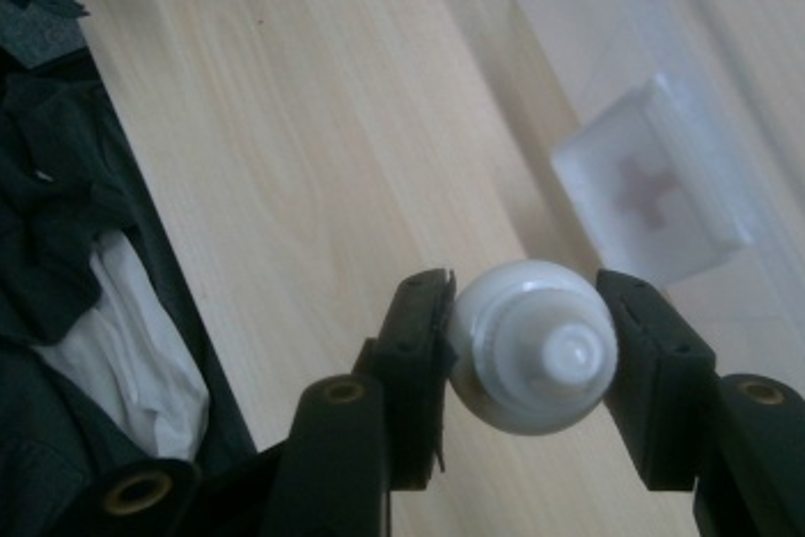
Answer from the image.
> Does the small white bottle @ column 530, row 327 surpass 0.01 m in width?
yes
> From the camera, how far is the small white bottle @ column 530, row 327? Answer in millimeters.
around 80 mm
